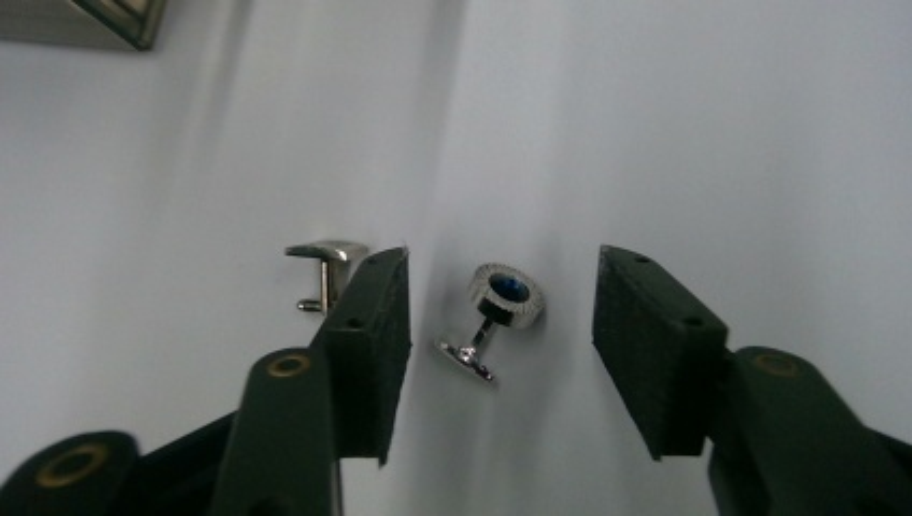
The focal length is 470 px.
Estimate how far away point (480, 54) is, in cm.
13.6
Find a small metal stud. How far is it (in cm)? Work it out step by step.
Position in the image: (504, 293)
Edge pixels: (459, 365), (521, 272)
Apparent size = sqrt((521 - 459)^2 + (365 - 272)^2) = 112 px
Physical size ≈ 2.9 cm
Depth = focal length * physical size / apparent size = 470 * 2.9 / 112 = 12.2 cm
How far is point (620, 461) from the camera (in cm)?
11.5
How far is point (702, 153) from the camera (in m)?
0.124
